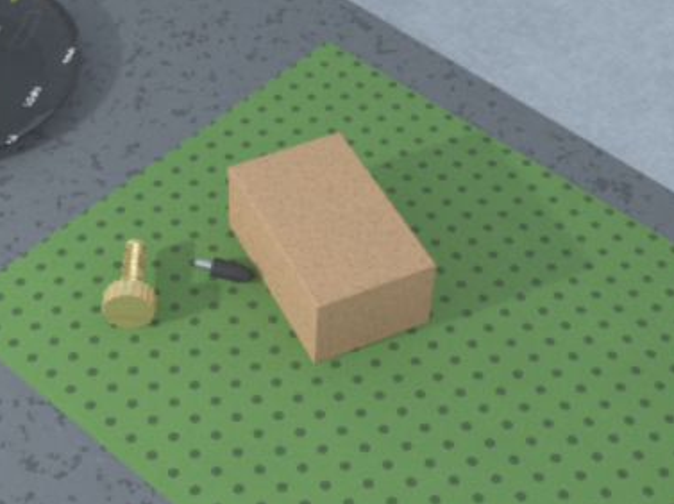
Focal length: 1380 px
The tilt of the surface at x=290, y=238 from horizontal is 0 degrees.
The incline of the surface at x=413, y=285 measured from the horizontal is 90 degrees.
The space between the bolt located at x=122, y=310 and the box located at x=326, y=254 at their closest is 6 centimeters.
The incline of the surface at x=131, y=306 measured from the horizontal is 89 degrees.
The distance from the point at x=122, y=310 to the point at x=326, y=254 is 12 centimeters.
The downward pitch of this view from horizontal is 48 degrees.
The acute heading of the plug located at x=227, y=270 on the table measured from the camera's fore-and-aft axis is 76 degrees.
